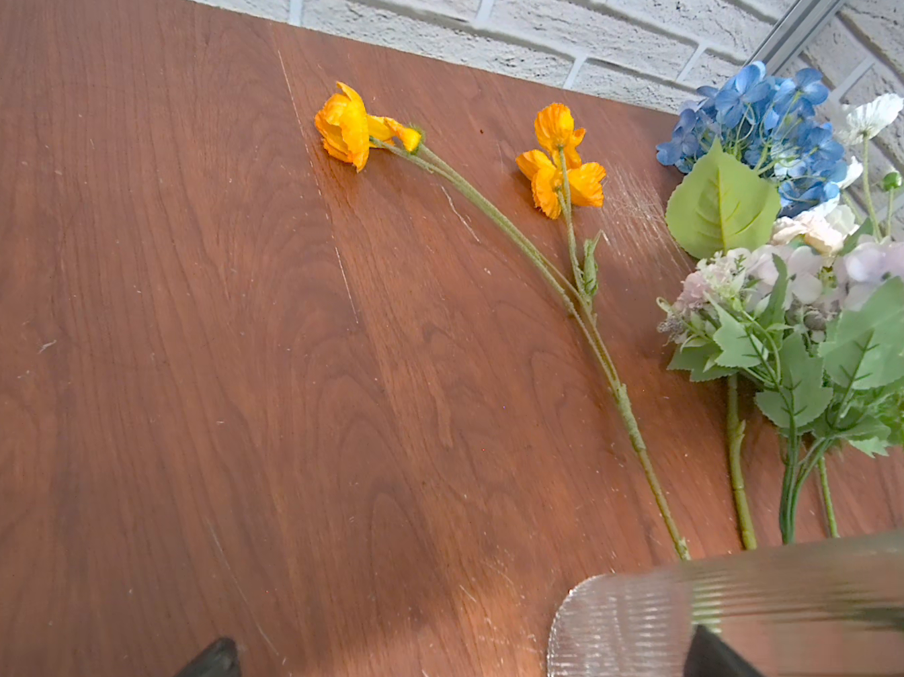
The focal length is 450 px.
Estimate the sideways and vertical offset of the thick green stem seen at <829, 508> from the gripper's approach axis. 279 millimeters to the right, then 142 millimeters down
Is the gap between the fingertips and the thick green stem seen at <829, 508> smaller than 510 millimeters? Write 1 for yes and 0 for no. 1
